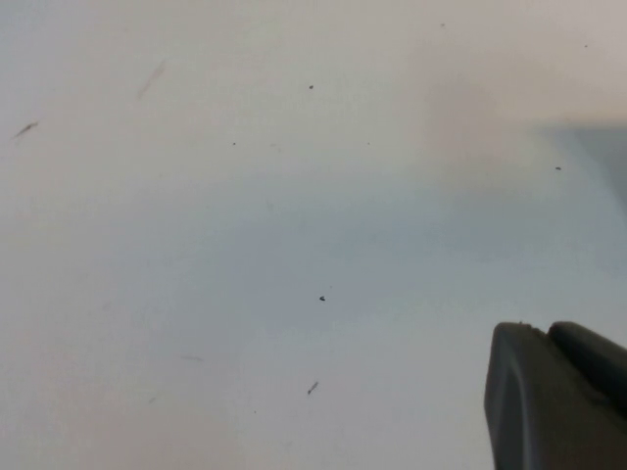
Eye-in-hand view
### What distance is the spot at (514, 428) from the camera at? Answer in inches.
3.5in

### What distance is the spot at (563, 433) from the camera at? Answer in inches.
2.8in

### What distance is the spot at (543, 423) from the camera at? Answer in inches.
2.9in

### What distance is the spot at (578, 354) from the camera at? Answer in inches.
3.7in

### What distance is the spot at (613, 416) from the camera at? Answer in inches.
3.0in

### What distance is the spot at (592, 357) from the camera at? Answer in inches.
3.7in

